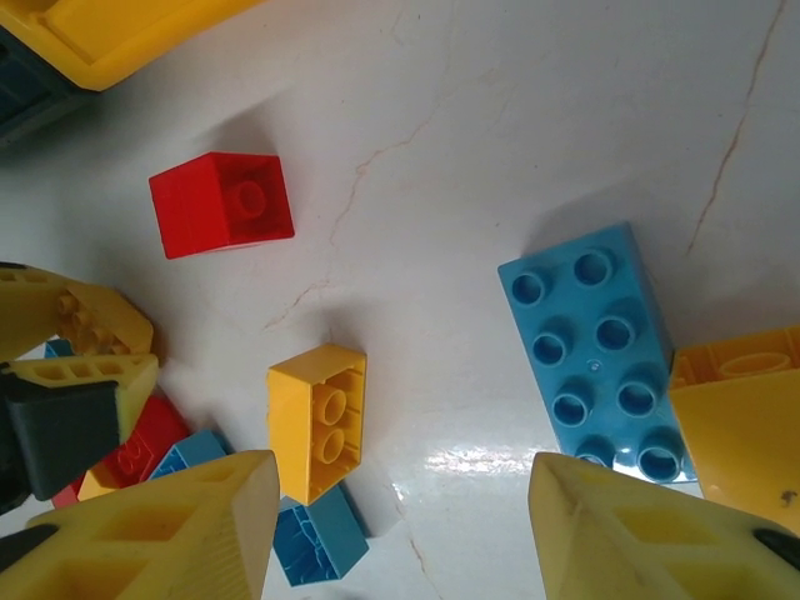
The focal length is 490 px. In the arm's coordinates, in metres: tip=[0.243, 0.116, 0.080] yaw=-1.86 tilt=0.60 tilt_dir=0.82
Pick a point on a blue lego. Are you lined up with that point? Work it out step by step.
Blue lego: pixel (588, 315)
Spot straight below the gripper: (520, 369)
Error right in the image ≈ 0.022 m
Error up in the image ≈ 0.023 m
Image right, in the arm's axes = (cos(yaw), sin(yaw)) = (cos(-1.86), sin(-1.86)) = (-0.285, -0.958)
Image up, in the arm's axes = (-sin(yaw), cos(yaw)) = (0.958, -0.285)
Move = error right · image right + error up · image up = 0.022 · (-0.285, -0.958) + 0.023 · (0.958, -0.285) = (0.016, -0.028) m
New position = tip + move = (0.243, 0.116) + (0.016, -0.028) = (0.259, 0.088) m
Length of the move = √(0.016² + (-0.028)²) = 0.032 m
Lined up (within 0.02 m)? 0.032 ≥ 0.02, so no
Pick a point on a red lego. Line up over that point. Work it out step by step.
Red lego: pixel (220, 200)
Spot straight below the gripper: (520, 369)
Error right in the image ≈ -0.094 m
Error up in the image ≈ 0.050 m
Image right, in the arm's axes = (cos(yaw), sin(yaw)) = (cos(-1.86), sin(-1.86)) = (-0.285, -0.958)
Image up, in the arm's axes = (-sin(yaw), cos(yaw)) = (0.958, -0.285)
Move = error right · image right + error up · image up = -0.094 · (-0.285, -0.958) + 0.050 · (0.958, -0.285) = (0.075, 0.076) m
New position = tip + move = (0.243, 0.116) + (0.075, 0.076) = (0.318, 0.192) m
Length of the move = √(0.075² + 0.076²) = 0.107 m
Lined up to begin with (within 0.02 m)? 0.107 ≥ 0.02, so no
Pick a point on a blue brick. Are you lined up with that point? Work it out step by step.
Blue brick: pixel (201, 449)
Spot straight below the gripper: (520, 369)
Error right in the image ≈ -0.145 m
Error up in the image ≈ -0.064 m
Image right, in the arm's axes = (cos(yaw), sin(yaw)) = (cos(-1.86), sin(-1.86)) = (-0.285, -0.958)
Image up, in the arm's axes = (-sin(yaw), cos(yaw)) = (0.958, -0.285)
Move = error right · image right + error up · image up = -0.145 · (-0.285, -0.958) + (-0.064) · (0.958, -0.285) = (-0.020, 0.157) m
New position = tip + move = (0.243, 0.116) + (-0.020, 0.157) = (0.223, 0.273) m
Length of the move = √((-0.020)² + 0.157²) = 0.158 m
Lined up (within 0.02 m)? 0.158 ≥ 0.02, so no
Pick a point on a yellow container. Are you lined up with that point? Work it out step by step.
Yellow container: pixel (98, 43)
Spot straight below the gripper: (520, 369)
Error right in the image ≈ -0.146 m
Error up in the image ≈ 0.106 m
Image right, in the arm's axes = (cos(yaw), sin(yaw)) = (cos(-1.86), sin(-1.86)) = (-0.285, -0.958)
Image up, in the arm's axes = (-sin(yaw), cos(yaw)) = (0.958, -0.285)
Move = error right · image right + error up · image up = -0.146 · (-0.285, -0.958) + 0.106 · (0.958, -0.285) = (0.143, 0.110) m
New position = tip + move = (0.243, 0.116) + (0.143, 0.110) = (0.386, 0.226) m
Length of the move = √(0.143² + 0.110²) = 0.180 m
Lined up (within 0.02 m)? 0.180 ≥ 0.02, so no
